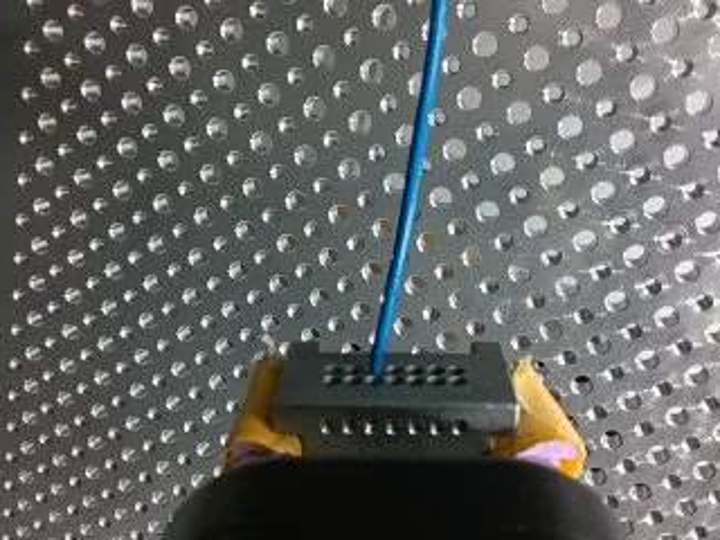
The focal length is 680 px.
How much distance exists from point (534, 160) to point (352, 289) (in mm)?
95

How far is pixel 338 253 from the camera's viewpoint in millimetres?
296

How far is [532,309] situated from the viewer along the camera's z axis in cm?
28.1

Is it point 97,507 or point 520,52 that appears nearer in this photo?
point 520,52

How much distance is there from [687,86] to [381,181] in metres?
0.119

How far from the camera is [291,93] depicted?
281 millimetres

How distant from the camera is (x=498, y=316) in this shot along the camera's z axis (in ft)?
0.945

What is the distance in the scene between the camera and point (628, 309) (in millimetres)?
271

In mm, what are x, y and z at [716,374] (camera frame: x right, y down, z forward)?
(145, 42, 270)

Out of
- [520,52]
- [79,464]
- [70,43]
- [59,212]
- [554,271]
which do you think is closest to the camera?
[520,52]

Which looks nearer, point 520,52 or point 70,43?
point 520,52

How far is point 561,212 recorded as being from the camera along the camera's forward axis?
0.267 metres

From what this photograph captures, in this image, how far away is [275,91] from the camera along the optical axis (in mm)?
283

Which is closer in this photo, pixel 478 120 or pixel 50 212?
pixel 478 120

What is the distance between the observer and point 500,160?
0.267 metres

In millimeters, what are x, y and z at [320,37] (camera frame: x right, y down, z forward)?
(-15, -92, 271)

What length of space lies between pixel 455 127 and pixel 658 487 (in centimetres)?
17.9

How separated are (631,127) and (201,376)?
22.4 centimetres

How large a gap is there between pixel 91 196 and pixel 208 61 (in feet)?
0.286

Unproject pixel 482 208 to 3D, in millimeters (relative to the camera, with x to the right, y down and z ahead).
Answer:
(50, -25, 276)

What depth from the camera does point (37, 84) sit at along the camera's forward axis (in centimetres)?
30.9

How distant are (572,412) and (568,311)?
0.047 metres

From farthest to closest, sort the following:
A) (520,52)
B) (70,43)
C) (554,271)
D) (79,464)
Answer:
(79,464)
(70,43)
(554,271)
(520,52)
